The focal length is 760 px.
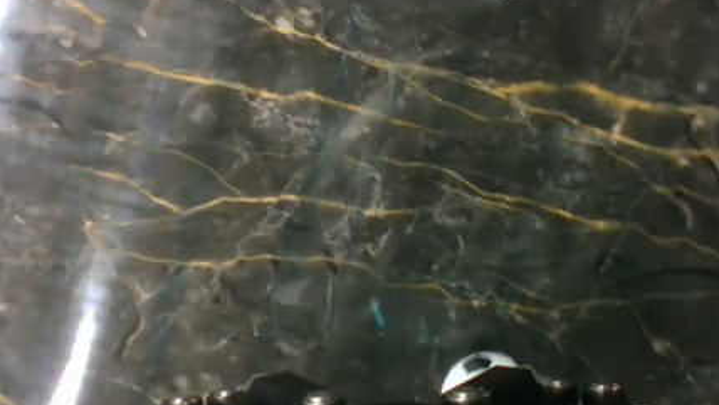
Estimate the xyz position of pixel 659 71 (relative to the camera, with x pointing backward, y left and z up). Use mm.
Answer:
(-268, -109, 47)

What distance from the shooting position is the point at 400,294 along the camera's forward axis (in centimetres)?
28.5

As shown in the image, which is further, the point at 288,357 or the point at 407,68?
the point at 288,357

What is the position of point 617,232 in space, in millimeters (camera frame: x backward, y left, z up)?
(-279, -96, -11)

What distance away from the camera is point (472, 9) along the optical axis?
0.870 feet

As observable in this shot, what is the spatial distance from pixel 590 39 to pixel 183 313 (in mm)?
179

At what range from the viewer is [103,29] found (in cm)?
26.9

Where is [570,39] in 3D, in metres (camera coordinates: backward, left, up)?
(-0.266, -0.076, 0.058)

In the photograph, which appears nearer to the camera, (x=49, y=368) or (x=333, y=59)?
(x=333, y=59)

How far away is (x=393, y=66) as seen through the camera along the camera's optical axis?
0.884ft

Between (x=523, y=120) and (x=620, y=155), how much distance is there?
0.039m

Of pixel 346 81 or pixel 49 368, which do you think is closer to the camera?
pixel 346 81

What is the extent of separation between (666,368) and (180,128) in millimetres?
203

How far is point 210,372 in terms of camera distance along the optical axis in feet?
0.956

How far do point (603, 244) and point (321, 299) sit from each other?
0.107 metres

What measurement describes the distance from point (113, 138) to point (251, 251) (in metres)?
0.063

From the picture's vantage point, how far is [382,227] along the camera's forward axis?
0.281 metres

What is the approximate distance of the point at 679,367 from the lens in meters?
0.288

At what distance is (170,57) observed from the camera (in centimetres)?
27.1

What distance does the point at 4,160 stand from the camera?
278mm

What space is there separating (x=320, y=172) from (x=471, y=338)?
0.279ft
